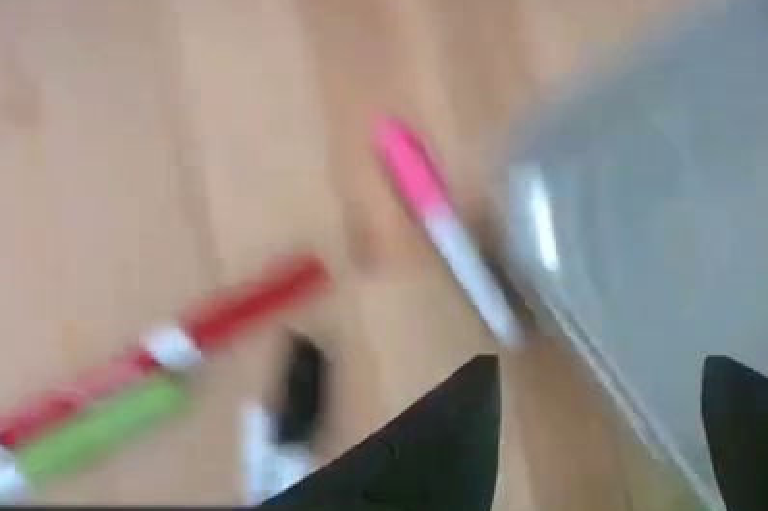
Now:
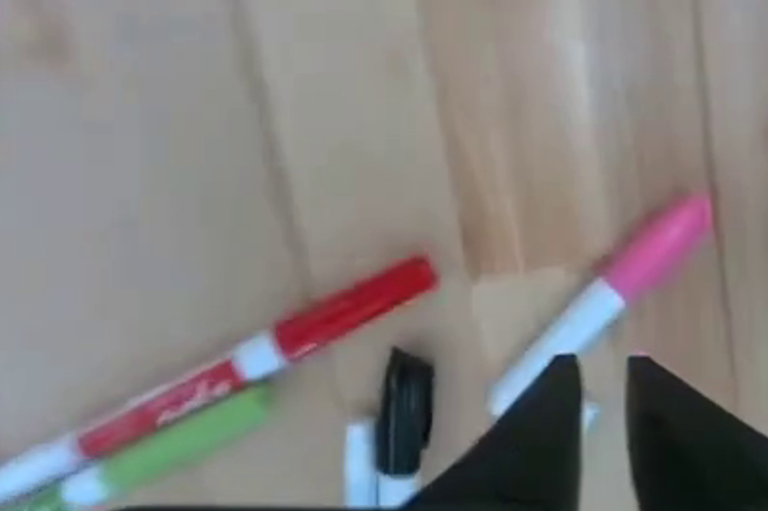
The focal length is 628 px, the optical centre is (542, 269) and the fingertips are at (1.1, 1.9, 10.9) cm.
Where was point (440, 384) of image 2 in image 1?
[331, 375]
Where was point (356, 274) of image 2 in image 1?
[257, 267]
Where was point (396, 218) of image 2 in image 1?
[292, 221]
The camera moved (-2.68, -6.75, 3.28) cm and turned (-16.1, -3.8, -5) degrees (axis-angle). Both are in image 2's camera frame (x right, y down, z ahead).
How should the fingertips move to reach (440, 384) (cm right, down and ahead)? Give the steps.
In image 1: (331, 375)
Lens distortion: small
With the camera's turn undone = (331, 375) rotated by (16.1, 3.8, 5) degrees = (377, 180)
Disparity in y = 180 − 384 = -204 px
Pixels from centre = 180 − 269 = -89 px
Depth = (focal length × move down − pixels from centre × move ahead) ÷ disparity = (628 × (-6.75) − (-89) × 3.28) ÷ (-204) = (-4239 − (-291.92)) ÷ (-204) = -3947.08 ÷ (-204) = 19.3 cm
Right of the camera = (x − centre x) × depth ÷ focal length = (440 − 542) × 19.3 ÷ 628 = -3.1 cm
Down from the camera = (y − centre y) × depth ÷ focal length = (384 − 269) × 19.3 ÷ 628 = 3.5 cm
Offset = (right, down, depth) − fingertips = (-3.1, 3.5, 19.3) − (1.1, 1.9, 10.9) = (-4.2, 1.6, 8.4) cm
If I closed now, would that point be between the fingertips? no
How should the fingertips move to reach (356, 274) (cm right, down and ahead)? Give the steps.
In image 1: (257, 267)
Lens distortion: small
With the camera's turn undone = (257, 267) rotated by (16.1, 3.8, 5) degrees = (303, 64)
Disparity in y = 64 − 274 = -210 px
Pixels from centre = 64 − 269 = -205 px
Depth = (focal length × move down − pixels from centre × move ahead) ÷ disparity = (628 × (-6.75) − (-205) × 3.28) ÷ (-210) = (-4239 − (-672.4)) ÷ (-210) = -3566.6 ÷ (-210) = 17.0 cm
Right of the camera = (x − centre x) × depth ÷ focal length = (356 − 542) × 17.0 ÷ 628 = -5.0 cm
Down from the camera = (y − centre y) × depth ÷ focal length = (274 − 269) × 17.0 ÷ 628 = 0.1 cm
Offset = (right, down, depth) − fingertips = (-5.0, 0.1, 17.0) − (1.1, 1.9, 10.9) = (-6.1, -1.8, 6.1) cm
If I closed now, would that point be between the fingertips? no
